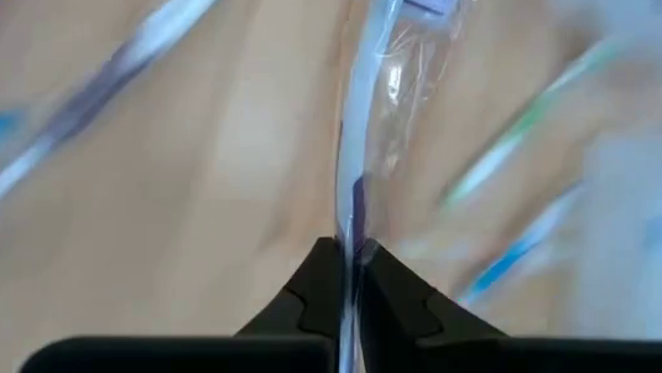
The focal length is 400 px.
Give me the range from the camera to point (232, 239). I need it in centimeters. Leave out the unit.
19.7
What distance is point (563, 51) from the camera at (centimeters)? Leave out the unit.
30.6
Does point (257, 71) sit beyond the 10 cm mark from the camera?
Yes
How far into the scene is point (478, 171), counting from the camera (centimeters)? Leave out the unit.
27.5
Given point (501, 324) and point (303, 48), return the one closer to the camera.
point (303, 48)
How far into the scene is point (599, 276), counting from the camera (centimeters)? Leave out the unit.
31.9
